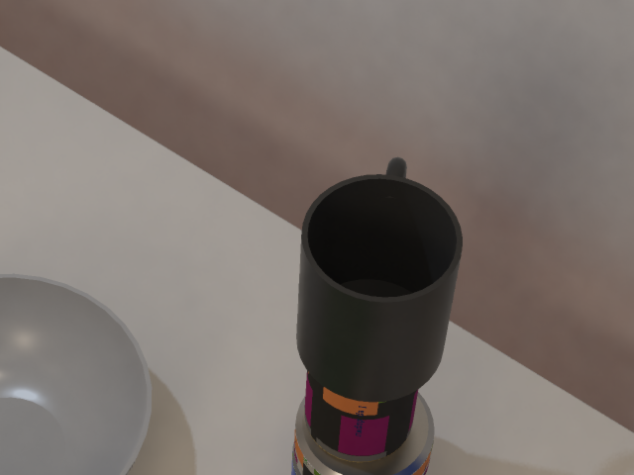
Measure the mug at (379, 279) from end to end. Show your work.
Real span ≈ 11.9 cm
Edges: (373, 401), (385, 176)
Span in the image = √((385 − 373)² + (401 − 176)²) = 225 px
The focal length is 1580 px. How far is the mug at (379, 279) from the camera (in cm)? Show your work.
Depth = focal length × real span ÷ span in the image = 1580 × 11.9 ÷ 225 = 83.6 cm
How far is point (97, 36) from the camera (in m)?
1.344
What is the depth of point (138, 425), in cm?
98.4
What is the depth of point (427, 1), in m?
1.056
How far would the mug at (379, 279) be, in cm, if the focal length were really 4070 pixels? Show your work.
Depth = focal length × real span ÷ span in the image = 4070 × 11.9 ÷ 225 = 215.3 cm
